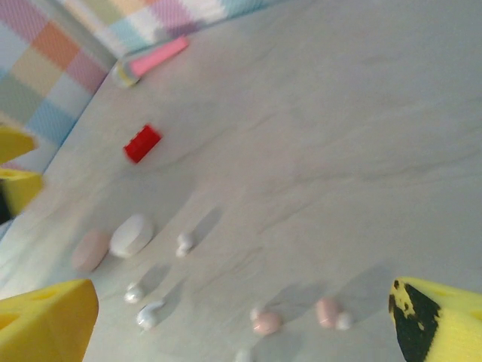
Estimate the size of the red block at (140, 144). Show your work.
Physical size ~ 6.0 cm
Edge pixels: (129, 157), (154, 130)
Size in pixels = sqrt((154 - 129)**2 + (157 - 130)**2) = 37 px
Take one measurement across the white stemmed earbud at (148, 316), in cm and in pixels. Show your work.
Physical size ~ 3.4 cm
Edge pixels: (140, 325), (164, 301)
Size in pixels = sqrt((164 - 140)**2 + (325 - 301)**2) = 34 px
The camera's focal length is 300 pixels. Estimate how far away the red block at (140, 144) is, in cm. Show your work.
Depth = focal length * physical size / size in pixels = 300 * 6.0 / 37 = 48.6 cm
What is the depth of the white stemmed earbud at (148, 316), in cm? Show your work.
Depth = focal length * physical size / size in pixels = 300 * 3.4 / 34 = 30.0 cm
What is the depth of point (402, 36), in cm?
33.1
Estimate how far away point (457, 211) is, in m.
0.221
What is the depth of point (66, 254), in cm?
47.1
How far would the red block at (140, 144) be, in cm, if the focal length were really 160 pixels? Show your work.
Depth = focal length * physical size / size in pixels = 160 * 6.0 / 37 = 25.9 cm
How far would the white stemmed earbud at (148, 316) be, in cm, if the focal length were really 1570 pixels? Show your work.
Depth = focal length * physical size / size in pixels = 1570 * 3.4 / 34 = 157.0 cm
